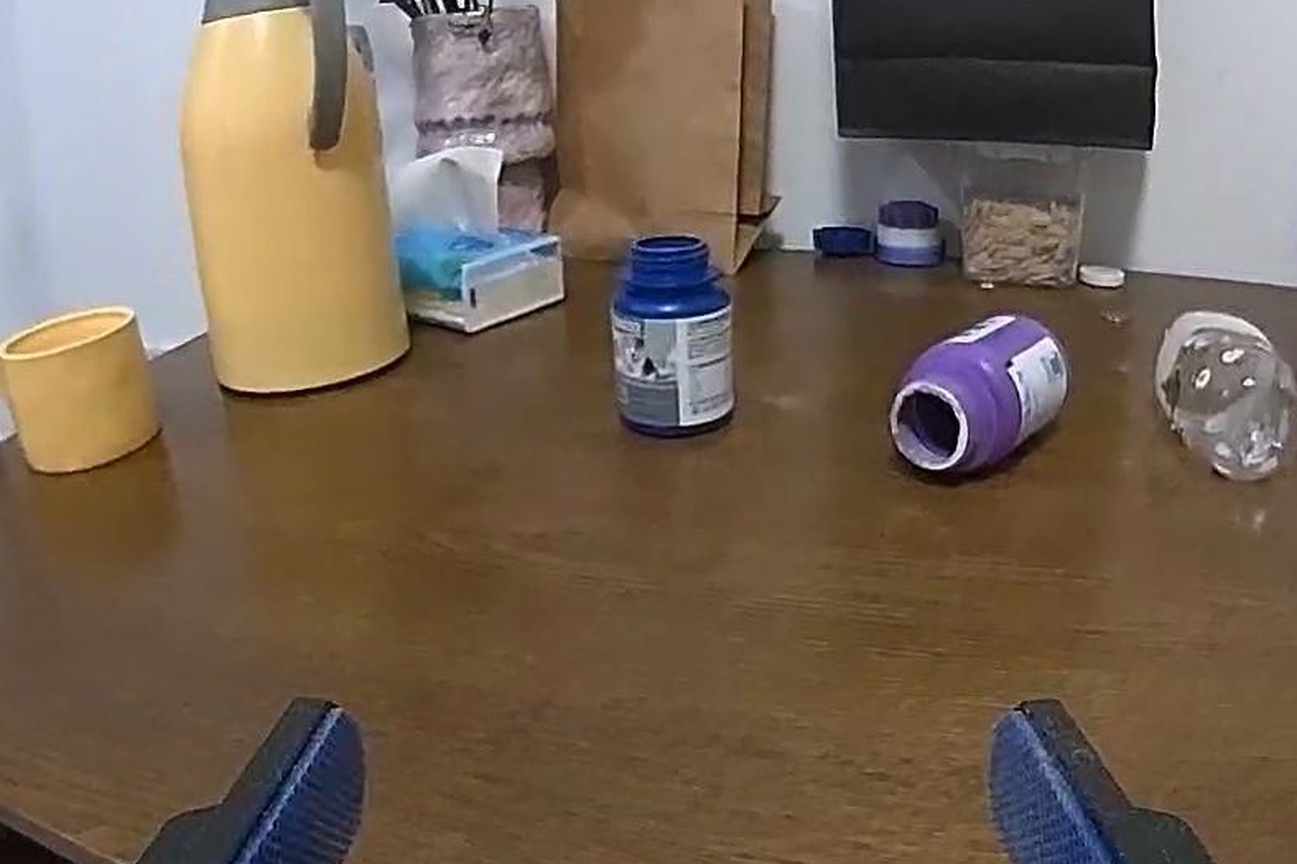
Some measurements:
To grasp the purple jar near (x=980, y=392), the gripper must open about 6.3 cm.
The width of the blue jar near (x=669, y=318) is 6.1 cm.
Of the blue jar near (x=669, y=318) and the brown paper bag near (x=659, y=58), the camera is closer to the blue jar.
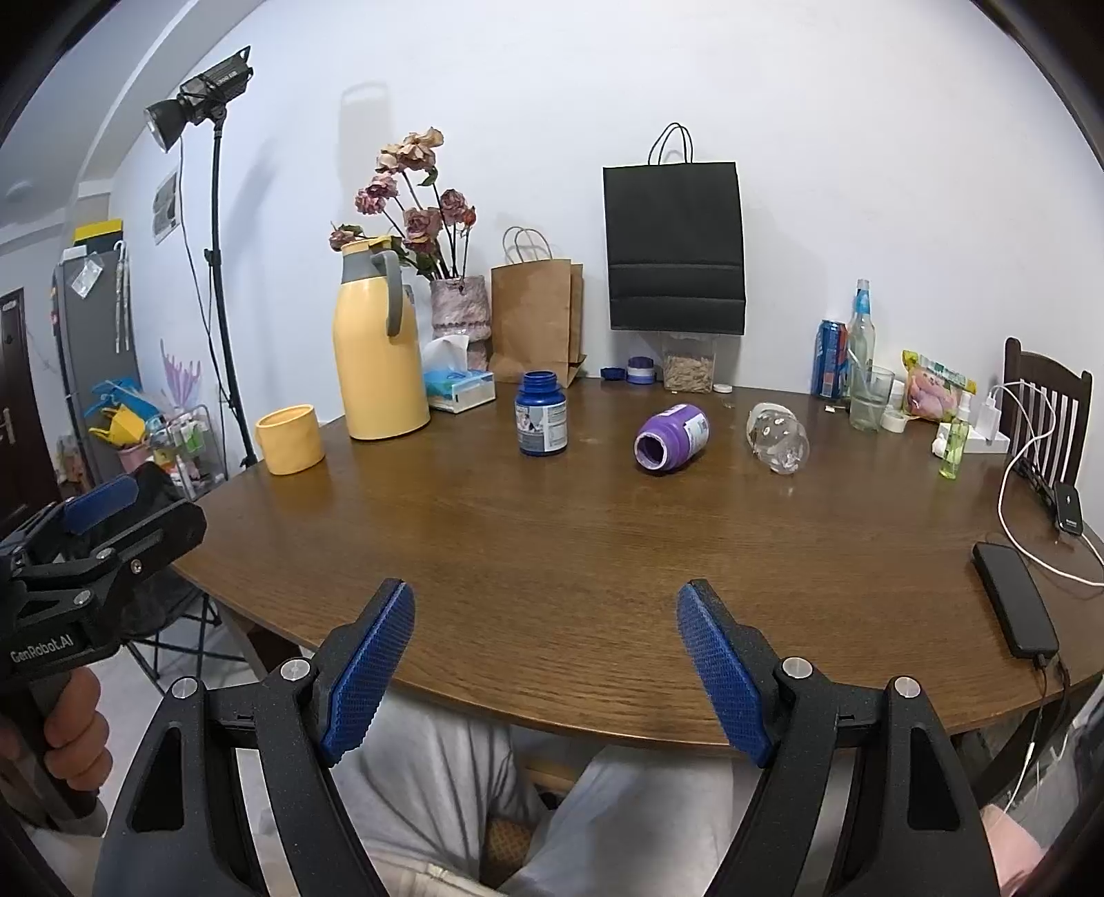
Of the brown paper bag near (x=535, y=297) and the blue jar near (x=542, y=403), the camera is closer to the blue jar.
